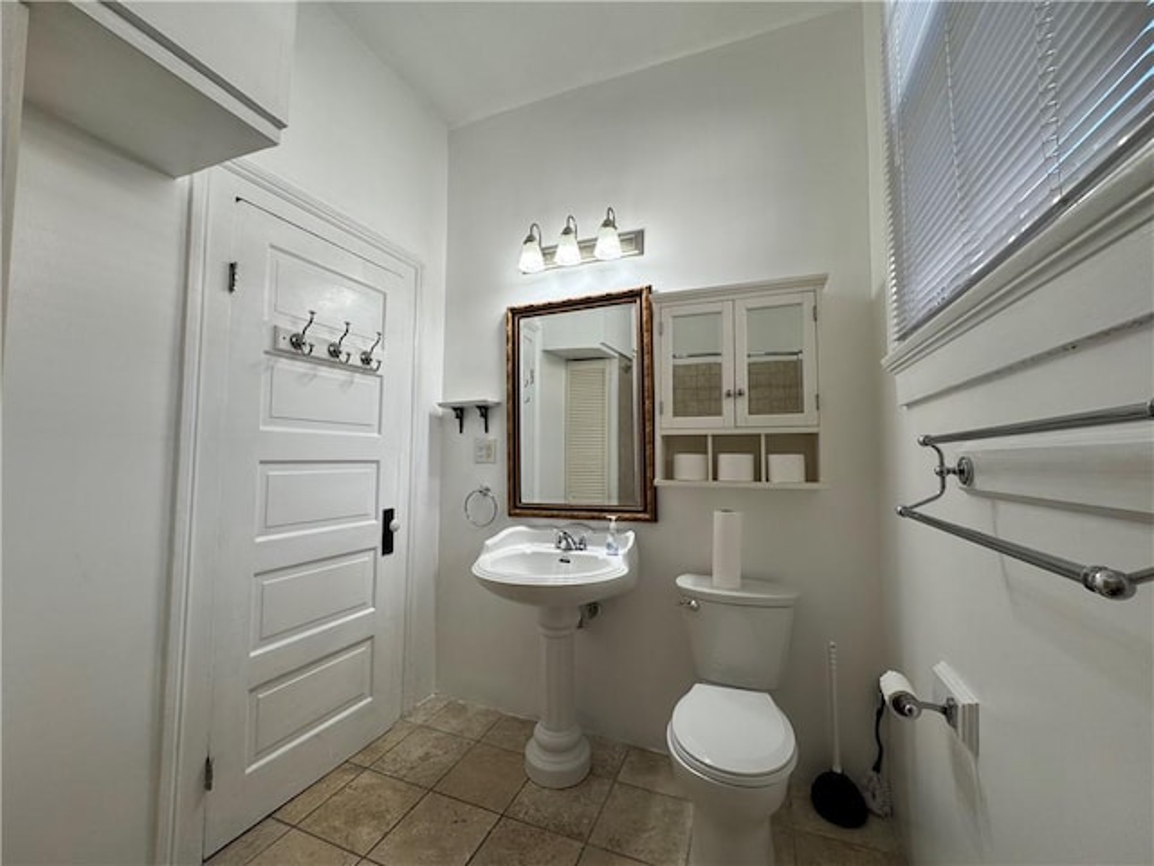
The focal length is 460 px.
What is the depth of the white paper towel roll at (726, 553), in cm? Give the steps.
Opposite edges: (727, 508), (726, 588)
True size ≈ 28.0 cm
Size in the image = √((727 - 726)² + (588 - 508)²) = 80 px
Distance = focal length · true size / size in the image = 460 · 28.0 / 80 = 161.0 cm
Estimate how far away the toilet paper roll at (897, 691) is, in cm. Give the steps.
Opposite edges: (886, 671), (913, 718)
True size ≈ 11.9 cm
Size in the image = √((913 - 886)² + (718 - 671)²) = 54 px
Distance = focal length · true size / size in the image = 460 · 11.9 / 54 = 101.4 cm
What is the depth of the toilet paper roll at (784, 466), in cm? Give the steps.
Opposite edges: (767, 468), (805, 468)
True size ≈ 13.5 cm
Size in the image = 805 - 767 = 38 px
Distance = focal length · true size / size in the image = 460 · 13.5 / 38 = 163.4 cm
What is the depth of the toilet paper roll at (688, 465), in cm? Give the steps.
Opposite edges: (673, 467), (708, 467)
True size ≈ 13.2 cm
Size in the image = 708 - 673 = 35 px
Distance = focal length · true size / size in the image = 460 · 13.2 / 35 = 173.5 cm
